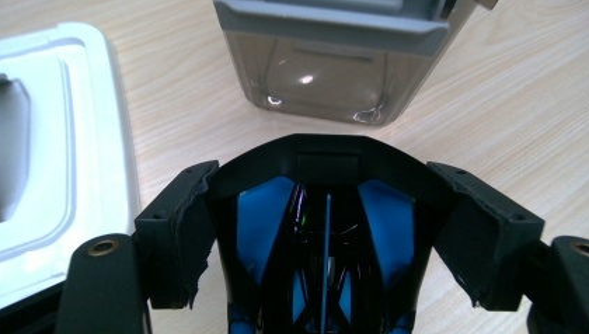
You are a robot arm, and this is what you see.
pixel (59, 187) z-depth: 20.3 cm
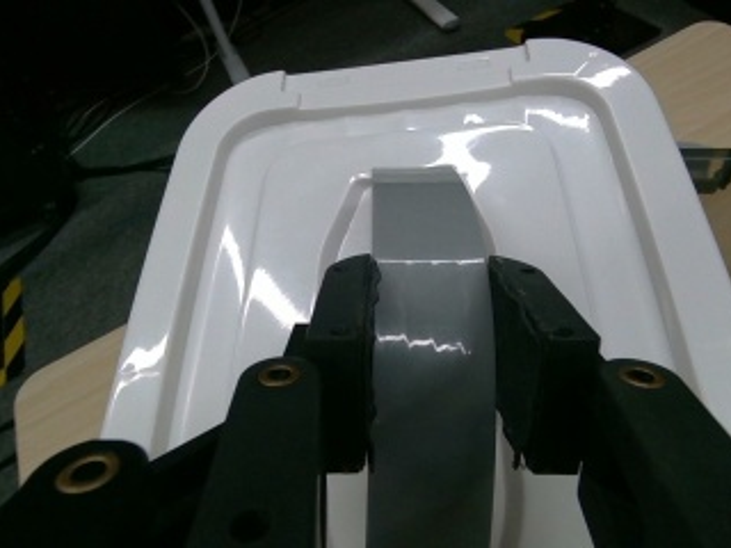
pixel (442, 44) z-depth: 171.7 cm
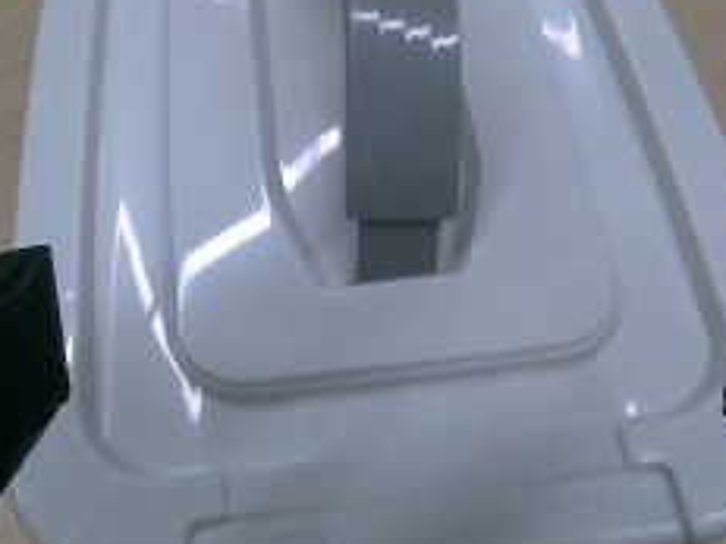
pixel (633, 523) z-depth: 13.3 cm
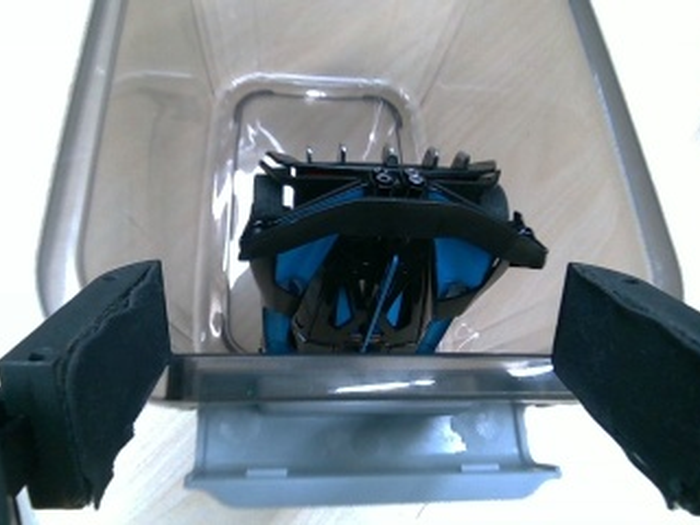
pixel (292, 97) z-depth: 30.2 cm
